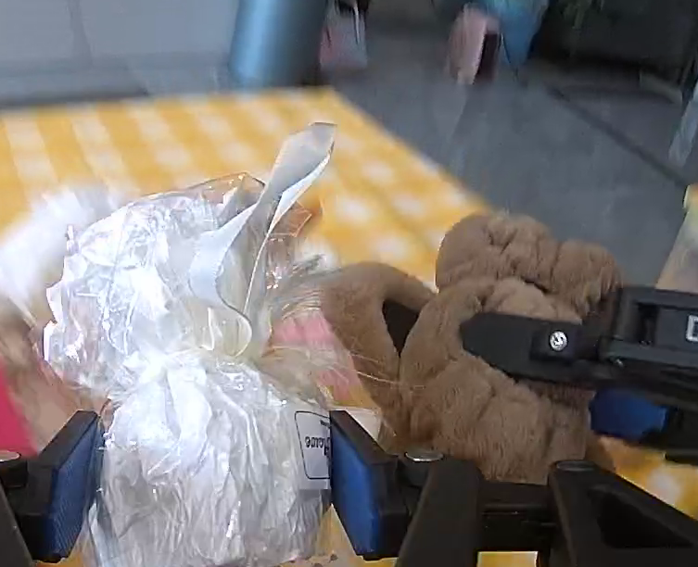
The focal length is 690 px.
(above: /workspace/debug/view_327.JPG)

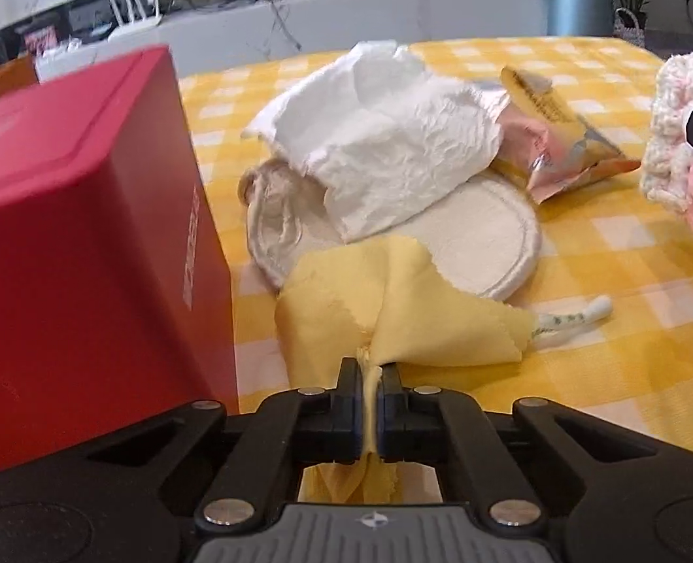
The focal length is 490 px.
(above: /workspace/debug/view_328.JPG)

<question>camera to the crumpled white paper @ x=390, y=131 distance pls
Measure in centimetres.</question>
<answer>23.6 cm</answer>
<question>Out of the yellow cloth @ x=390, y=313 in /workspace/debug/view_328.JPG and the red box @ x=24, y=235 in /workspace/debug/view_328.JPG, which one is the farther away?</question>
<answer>the yellow cloth</answer>
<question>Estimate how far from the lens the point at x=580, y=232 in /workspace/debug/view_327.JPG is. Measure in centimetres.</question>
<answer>163.9 cm</answer>
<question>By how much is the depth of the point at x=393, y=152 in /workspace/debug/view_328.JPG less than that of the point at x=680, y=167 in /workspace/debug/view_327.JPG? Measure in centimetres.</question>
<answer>204.8 cm</answer>
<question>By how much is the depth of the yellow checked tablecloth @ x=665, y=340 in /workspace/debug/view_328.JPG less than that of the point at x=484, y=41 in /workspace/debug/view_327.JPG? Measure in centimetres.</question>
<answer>199.8 cm</answer>
